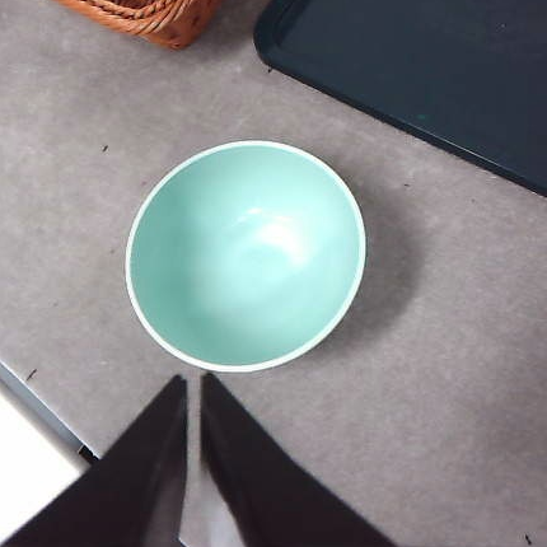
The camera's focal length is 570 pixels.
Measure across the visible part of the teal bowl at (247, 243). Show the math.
True size ~ 12.2 cm
Edges: (126, 256), (364, 256)
Size in the image = 364 - 126 = 238 px
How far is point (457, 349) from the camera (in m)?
0.286
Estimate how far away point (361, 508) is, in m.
0.277
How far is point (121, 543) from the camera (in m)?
0.067
